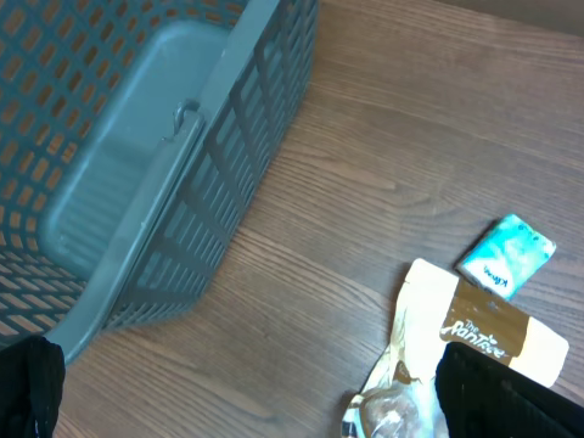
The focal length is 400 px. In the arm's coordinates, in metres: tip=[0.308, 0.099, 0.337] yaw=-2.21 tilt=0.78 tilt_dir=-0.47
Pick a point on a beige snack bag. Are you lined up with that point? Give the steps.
Beige snack bag: pixel (448, 312)
Where the gripper would land if lowered vertically: (297, 349)
Error right in the picture ≈ 0.140 m
Error up in the picture ≈ 0.033 m
Picture right, in the arm's axes = (cos(yaw), sin(yaw)) = (cos(-2.21), sin(-2.21)) = (-0.597, -0.803)
Picture up, in the arm's axes = (-sin(yaw), cos(yaw)) = (0.803, -0.597)
Move = error right · picture right + error up · picture up = 0.140 · (-0.597, -0.803) + 0.033 · (0.803, -0.597) = (-0.057, -0.132) m
Target = tip + move = (0.308, 0.099) + (-0.057, -0.132) = (0.251, -0.033) m
Length of the move = √((-0.057)² + (-0.132)²) = 0.144 m
Lined up (within 0.02 m)? 0.144 ≥ 0.02, so no
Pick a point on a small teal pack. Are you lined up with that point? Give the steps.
Small teal pack: pixel (514, 250)
Where the gripper would land if lowered vertically: (297, 349)
Error right in the picture ≈ 0.212 m
Error up in the picture ≈ 0.092 m
Picture right, in the arm's axes = (cos(yaw), sin(yaw)) = (cos(-2.21), sin(-2.21)) = (-0.597, -0.803)
Picture up, in the arm's axes = (-sin(yaw), cos(yaw)) = (0.803, -0.597)
Move = error right · picture right + error up · picture up = 0.212 · (-0.597, -0.803) + 0.092 · (0.803, -0.597) = (-0.053, -0.225) m
Target = tip + move = (0.308, 0.099) + (-0.053, -0.225) = (0.255, -0.126) m
Length of the move = √((-0.053)² + (-0.225)²) = 0.231 m
Lined up (within 0.02 m)? 0.231 ≥ 0.02, so no
